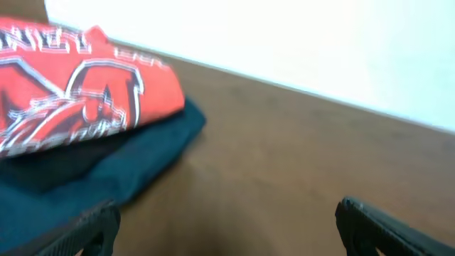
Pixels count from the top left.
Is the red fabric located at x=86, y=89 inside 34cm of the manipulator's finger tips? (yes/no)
Yes.
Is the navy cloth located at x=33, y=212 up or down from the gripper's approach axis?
down
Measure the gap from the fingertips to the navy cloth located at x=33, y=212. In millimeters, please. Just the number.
175
